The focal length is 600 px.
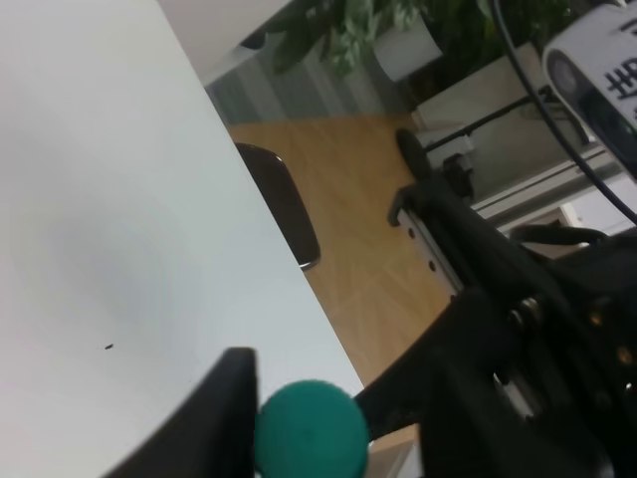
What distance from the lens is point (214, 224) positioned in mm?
515

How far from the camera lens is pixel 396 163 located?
347.8 cm

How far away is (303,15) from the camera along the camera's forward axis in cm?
146.6

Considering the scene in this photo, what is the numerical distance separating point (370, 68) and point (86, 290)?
3.570 m

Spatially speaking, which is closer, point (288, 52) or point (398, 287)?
point (288, 52)

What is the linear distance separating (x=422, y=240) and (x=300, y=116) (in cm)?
255.1

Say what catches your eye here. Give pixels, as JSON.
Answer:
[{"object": "teal screw cap", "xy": [311, 429]}]

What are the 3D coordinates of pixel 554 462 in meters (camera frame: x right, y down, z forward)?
(0.030, 0.029, 0.080)

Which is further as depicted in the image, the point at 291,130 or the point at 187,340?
the point at 291,130

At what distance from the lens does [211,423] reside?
90 millimetres

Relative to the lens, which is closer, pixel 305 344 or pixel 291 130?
pixel 305 344

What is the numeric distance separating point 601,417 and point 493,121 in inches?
160.03

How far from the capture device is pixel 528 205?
147.87 inches

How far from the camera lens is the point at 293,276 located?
0.590m

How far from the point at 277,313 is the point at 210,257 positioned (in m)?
0.087

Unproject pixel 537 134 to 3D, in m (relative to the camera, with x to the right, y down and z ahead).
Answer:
(1.364, -0.679, 3.869)

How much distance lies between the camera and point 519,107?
12.825 feet

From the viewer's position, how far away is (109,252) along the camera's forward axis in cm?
40.2
